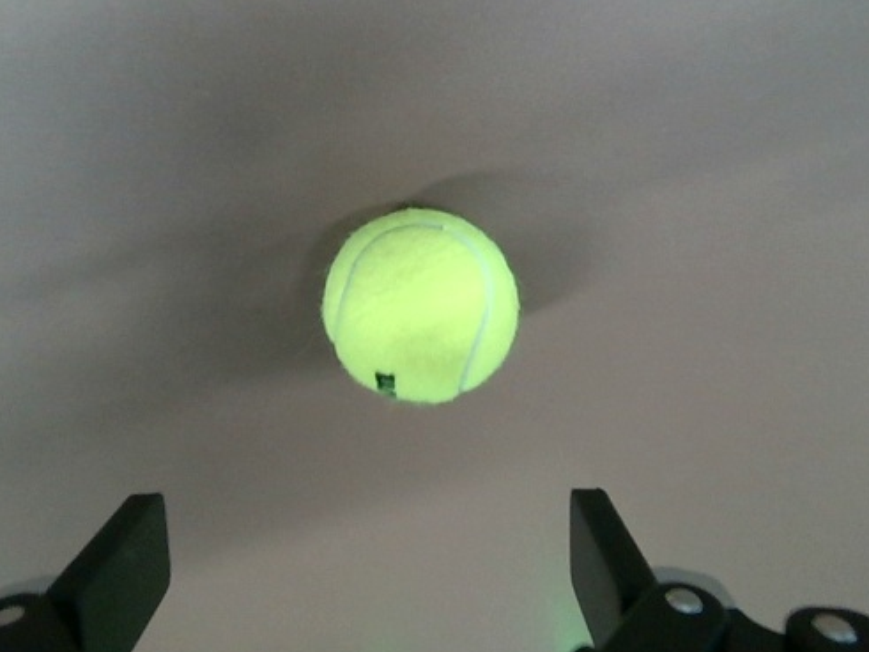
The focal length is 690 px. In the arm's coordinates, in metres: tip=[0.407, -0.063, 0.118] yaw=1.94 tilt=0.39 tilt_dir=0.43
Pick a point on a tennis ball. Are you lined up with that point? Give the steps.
Tennis ball: at (422, 303)
Going straight down, the gripper lands at: (373, 348)
Gap right in the picture ≈ 0.015 m
Gap up in the picture ≈ 0.014 m
Picture right, in the arm's axes = (cos(yaw), sin(yaw)) = (cos(1.94), sin(1.94)) = (-0.361, 0.933)
Picture up, in the arm's axes = (-sin(yaw), cos(yaw)) = (-0.933, -0.361)
Move = gap right × picture right + gap up × picture up = 0.015 × (-0.361, 0.933) + 0.014 × (-0.933, -0.361) = (-0.018, 0.009) m
New position = tip + move = (0.407, -0.063) + (-0.018, 0.009) = (0.389, -0.054) m
Length of the move = √((-0.018)² + 0.009²) = 0.02012 m
Lined up (within 0.02 m)? 0.02012 ≥ 0.02, so no
